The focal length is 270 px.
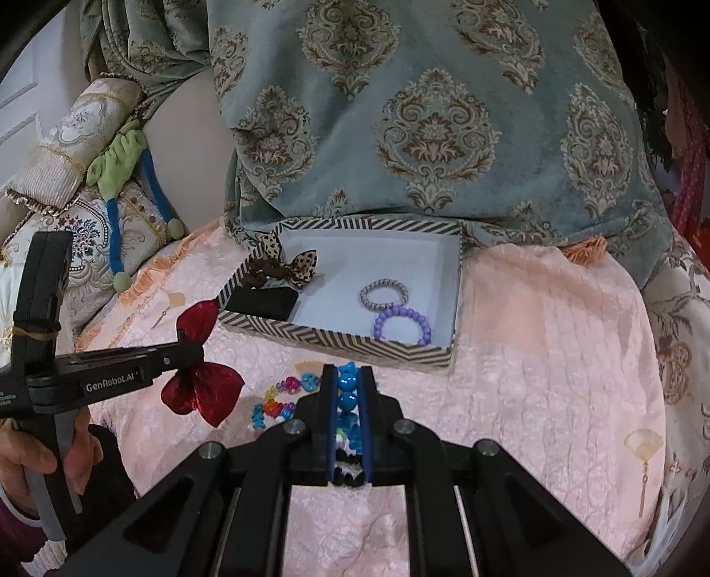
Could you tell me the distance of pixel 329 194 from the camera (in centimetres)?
48.8

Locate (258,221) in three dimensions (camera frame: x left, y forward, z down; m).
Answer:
(0.187, 0.567, -0.182)

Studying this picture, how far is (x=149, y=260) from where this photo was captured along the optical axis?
72.2cm

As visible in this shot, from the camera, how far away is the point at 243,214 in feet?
1.84

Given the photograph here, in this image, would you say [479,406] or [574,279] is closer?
[479,406]

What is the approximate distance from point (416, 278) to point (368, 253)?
96mm

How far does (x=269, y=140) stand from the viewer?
18.52 inches

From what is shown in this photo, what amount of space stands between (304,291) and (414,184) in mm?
249

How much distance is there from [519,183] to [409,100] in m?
0.23

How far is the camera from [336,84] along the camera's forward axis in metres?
0.37

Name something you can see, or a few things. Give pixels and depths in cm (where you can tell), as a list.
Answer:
- teal patterned cushion (422, 111): 35.7 cm
- blue beaded bracelet (346, 384)
- bow (202, 386): 18.3 cm

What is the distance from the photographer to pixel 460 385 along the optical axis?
0.24 metres

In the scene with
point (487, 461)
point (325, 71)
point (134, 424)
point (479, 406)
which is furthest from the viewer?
point (325, 71)

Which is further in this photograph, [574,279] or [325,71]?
[325,71]

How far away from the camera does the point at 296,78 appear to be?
37.1 centimetres

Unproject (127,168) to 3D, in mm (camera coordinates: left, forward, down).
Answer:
(746, 630, -467)

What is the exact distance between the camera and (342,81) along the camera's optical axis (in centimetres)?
36.9

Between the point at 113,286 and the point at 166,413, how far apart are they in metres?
0.59
